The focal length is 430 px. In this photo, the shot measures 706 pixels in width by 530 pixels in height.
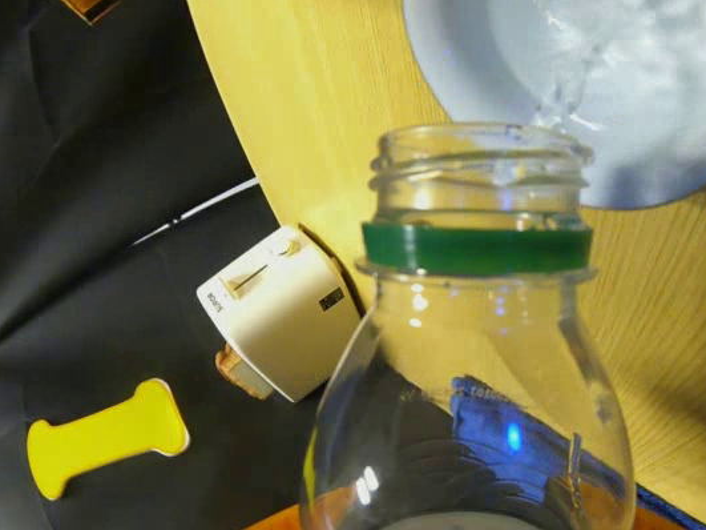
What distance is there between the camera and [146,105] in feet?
2.422

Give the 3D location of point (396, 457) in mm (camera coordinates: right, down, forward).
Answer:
(6, 37, 65)

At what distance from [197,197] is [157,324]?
0.245 meters

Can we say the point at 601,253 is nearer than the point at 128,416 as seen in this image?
Yes

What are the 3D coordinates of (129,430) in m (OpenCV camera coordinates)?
(-0.355, 0.262, 0.532)

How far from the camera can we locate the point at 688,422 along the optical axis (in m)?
0.163

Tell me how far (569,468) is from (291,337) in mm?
462

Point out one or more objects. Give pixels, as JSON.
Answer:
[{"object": "white teacup", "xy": [594, 36]}, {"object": "clear water bottle", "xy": [472, 432]}]

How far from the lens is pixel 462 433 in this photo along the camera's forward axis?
2.50 inches

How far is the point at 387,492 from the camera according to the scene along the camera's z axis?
64mm

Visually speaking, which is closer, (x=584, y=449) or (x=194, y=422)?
(x=584, y=449)

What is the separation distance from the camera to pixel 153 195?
66.7 centimetres

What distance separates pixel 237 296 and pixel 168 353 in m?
0.198

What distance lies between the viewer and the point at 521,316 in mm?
68

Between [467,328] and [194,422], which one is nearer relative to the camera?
[467,328]

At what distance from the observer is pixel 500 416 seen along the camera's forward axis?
0.063 meters

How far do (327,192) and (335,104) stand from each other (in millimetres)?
125

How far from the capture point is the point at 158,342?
59.1cm
